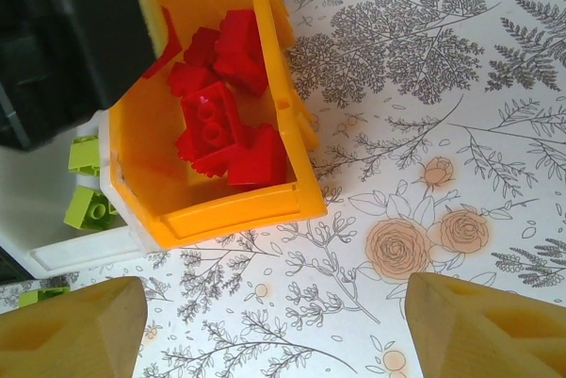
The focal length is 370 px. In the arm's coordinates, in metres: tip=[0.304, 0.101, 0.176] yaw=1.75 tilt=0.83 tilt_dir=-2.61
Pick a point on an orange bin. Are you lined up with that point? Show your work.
Orange bin: pixel (167, 196)
Going straight down, the gripper lands at: (364, 280)
Error right in the picture ≈ -0.127 m
Error up in the picture ≈ 0.060 m
Picture right, in the arm's axes = (cos(yaw), sin(yaw)) = (cos(1.75), sin(1.75)) = (-0.178, 0.984)
Picture up, in the arm's axes = (-sin(yaw), cos(yaw)) = (-0.984, -0.178)
Move = error right × picture right + error up × picture up = -0.127 × (-0.178, 0.984) + 0.060 × (-0.984, -0.178) = (-0.036, -0.136) m
Goal = tip + move = (0.304, 0.101) + (-0.036, -0.136) = (0.268, -0.035) m
Distance to move = √((-0.036)² + (-0.136)²) = 0.141 m
Lined up (within 0.02 m)? 0.141 ≥ 0.02, so no
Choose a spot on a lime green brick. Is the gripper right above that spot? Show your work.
Lime green brick: pixel (91, 212)
Going straight down, the gripper lands at: (364, 280)
Error right in the picture ≈ -0.205 m
Error up in the picture ≈ 0.054 m
Picture right, in the arm's axes = (cos(yaw), sin(yaw)) = (cos(1.75), sin(1.75)) = (-0.178, 0.984)
Picture up, in the arm's axes = (-sin(yaw), cos(yaw)) = (-0.984, -0.178)
Move = error right × picture right + error up × picture up = -0.205 × (-0.178, 0.984) + 0.054 × (-0.984, -0.178) = (-0.017, -0.211) m
Goal = tip + move = (0.304, 0.101) + (-0.017, -0.211) = (0.287, -0.110) m
Distance to move = √((-0.017)² + (-0.211)²) = 0.212 m
Lined up (within 0.02 m)? 0.212 ≥ 0.02, so no
